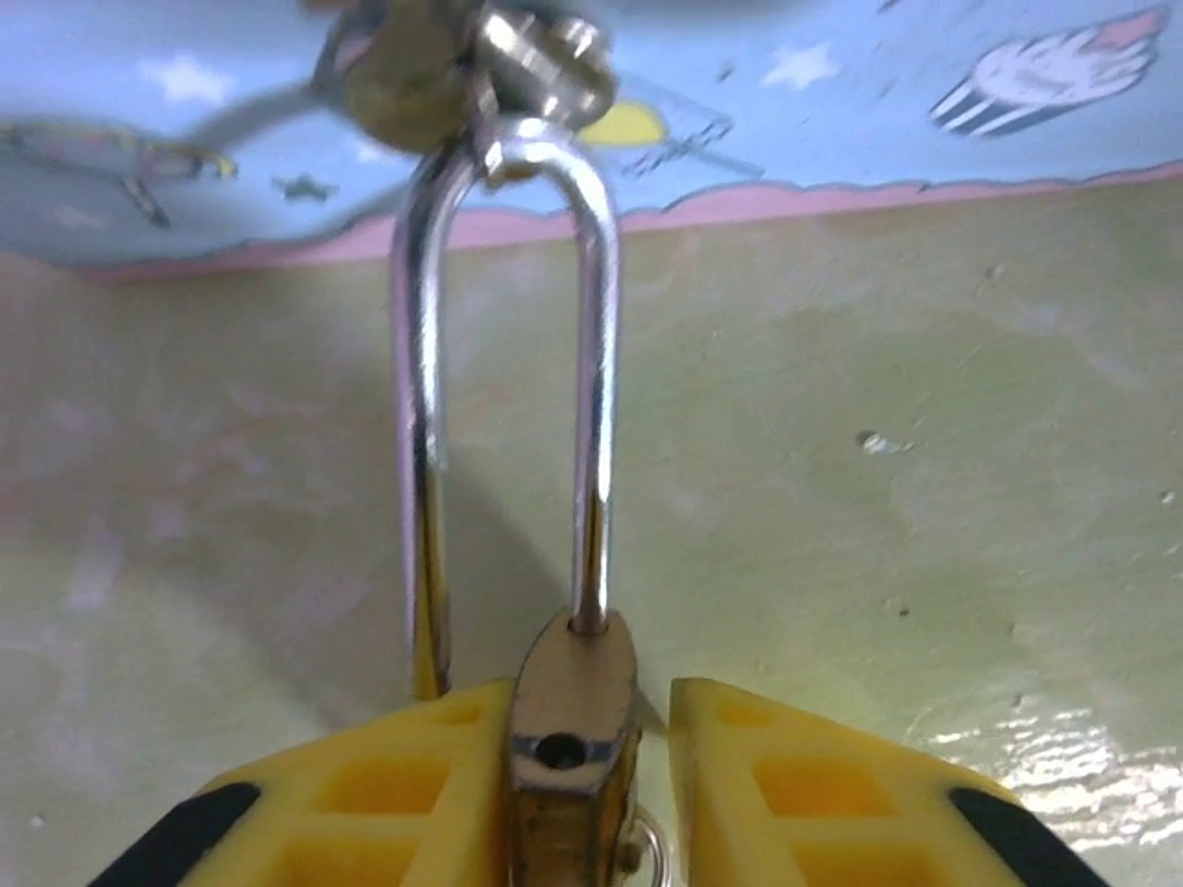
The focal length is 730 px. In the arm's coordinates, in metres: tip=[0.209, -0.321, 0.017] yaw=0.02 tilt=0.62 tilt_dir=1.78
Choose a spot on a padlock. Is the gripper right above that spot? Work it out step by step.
Padlock: at (570, 749)
Going straight down, the gripper lands at: (599, 670)
Error right in the picture ≈ 0.001 m
Error up in the picture ≈ -0.002 m
Picture right, in the arm's axes = (cos(yaw), sin(yaw)) = (cos(0.02), sin(0.02)) = (1.000, 0.020)
Picture up, in the arm's axes = (-sin(yaw), cos(yaw)) = (-0.020, 1.000)
Move = error right * picture right + error up * picture up = 0.001 * (1.000, 0.020) + (-0.002) * (-0.020, 1.000) = (0.001, -0.002) m
Goal = tip + move = (0.209, -0.321) + (0.001, -0.002) = (0.210, -0.323) m
Length of the move = sqrt(0.001^2 + (-0.002)^2) = 0.002 m
Lined up (within 0.02 m)? 0.002 < 0.02, so yes
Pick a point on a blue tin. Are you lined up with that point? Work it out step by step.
Blue tin: at (832, 93)
Going straight down, the gripper lands at: (599, 670)
Error right in the picture ≈ 0.026 m
Error up in the picture ≈ 0.060 m
Picture right, in the arm's axes = (cos(yaw), sin(yaw)) = (cos(0.02), sin(0.02)) = (1.000, 0.020)
Picture up, in the arm's axes = (-sin(yaw), cos(yaw)) = (-0.020, 1.000)
Move = error right * picture right + error up * picture up = 0.026 * (1.000, 0.020) + 0.060 * (-0.020, 1.000) = (0.025, 0.061) m
Goal = tip + move = (0.209, -0.321) + (0.025, 0.061) = (0.234, -0.260) m
Length of the move = sqrt(0.025^2 + 0.061^2) = 0.066 m
Lined up (within 0.02 m)? 0.066 >= 0.02, so no
